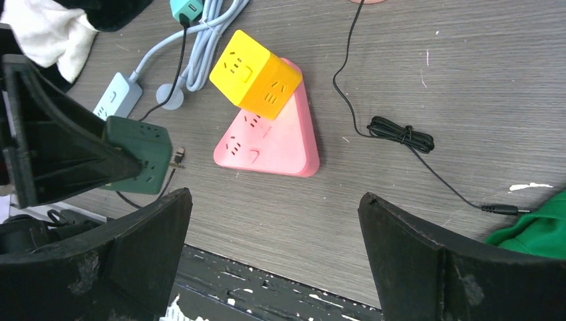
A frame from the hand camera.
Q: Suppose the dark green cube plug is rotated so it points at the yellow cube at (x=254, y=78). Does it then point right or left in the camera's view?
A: right
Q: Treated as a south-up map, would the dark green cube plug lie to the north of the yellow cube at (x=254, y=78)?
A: yes
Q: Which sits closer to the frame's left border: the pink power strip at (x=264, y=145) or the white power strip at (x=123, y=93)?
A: the white power strip
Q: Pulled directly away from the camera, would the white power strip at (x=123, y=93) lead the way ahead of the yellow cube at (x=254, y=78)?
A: yes
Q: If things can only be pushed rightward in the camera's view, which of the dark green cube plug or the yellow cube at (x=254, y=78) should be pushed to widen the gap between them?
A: the yellow cube
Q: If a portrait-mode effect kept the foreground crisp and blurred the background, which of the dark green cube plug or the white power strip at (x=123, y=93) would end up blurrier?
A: the white power strip
